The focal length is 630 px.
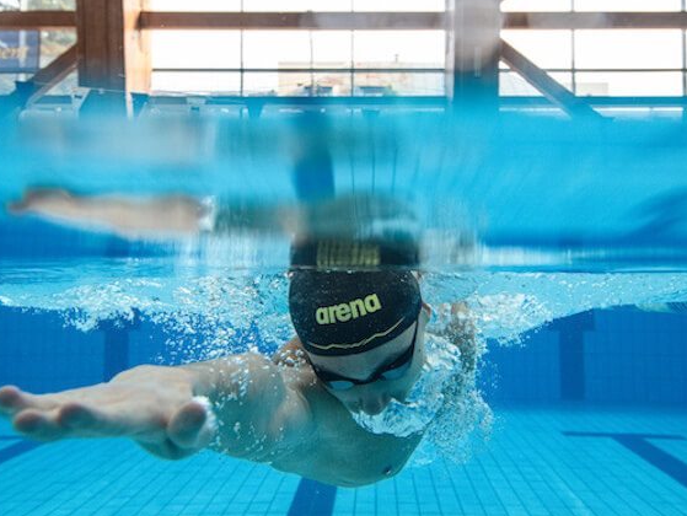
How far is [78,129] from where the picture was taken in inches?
119

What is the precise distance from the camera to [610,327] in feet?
48.7

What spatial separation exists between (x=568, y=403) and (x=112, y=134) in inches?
546

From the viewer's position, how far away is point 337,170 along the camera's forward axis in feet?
10.7

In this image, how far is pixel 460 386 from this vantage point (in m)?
4.67

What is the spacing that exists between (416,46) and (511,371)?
803 cm

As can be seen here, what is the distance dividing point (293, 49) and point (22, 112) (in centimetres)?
825

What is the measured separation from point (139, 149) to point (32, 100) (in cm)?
62

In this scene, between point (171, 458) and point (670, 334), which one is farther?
point (670, 334)

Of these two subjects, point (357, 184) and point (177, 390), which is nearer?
point (177, 390)

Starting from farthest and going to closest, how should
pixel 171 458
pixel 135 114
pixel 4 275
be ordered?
pixel 4 275
pixel 135 114
pixel 171 458

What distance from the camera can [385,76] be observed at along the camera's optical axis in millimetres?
10481

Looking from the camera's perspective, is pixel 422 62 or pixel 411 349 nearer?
pixel 411 349

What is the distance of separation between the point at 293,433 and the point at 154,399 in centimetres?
134

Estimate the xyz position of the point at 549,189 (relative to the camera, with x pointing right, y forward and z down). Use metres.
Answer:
(1.16, 3.63, -0.38)

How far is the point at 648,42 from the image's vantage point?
37.3 ft

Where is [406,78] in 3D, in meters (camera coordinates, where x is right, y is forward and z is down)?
(1.01, 10.35, -2.92)

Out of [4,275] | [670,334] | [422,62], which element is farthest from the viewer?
[670,334]

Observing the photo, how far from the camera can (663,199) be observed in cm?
379

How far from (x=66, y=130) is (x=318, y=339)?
1.58 meters

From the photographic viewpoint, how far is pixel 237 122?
9.86ft

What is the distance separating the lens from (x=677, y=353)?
47.8 ft

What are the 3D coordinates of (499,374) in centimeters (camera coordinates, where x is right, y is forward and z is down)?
(364, 1501, 272)
